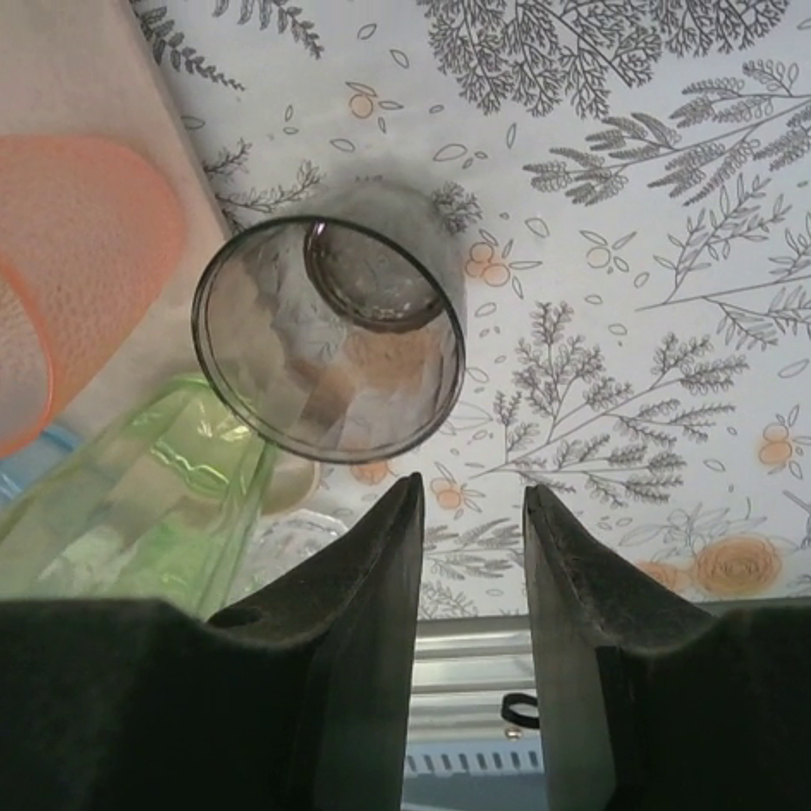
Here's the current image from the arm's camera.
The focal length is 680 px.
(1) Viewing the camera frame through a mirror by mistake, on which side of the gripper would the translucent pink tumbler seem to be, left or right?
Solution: right
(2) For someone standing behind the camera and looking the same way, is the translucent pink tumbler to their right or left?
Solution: left
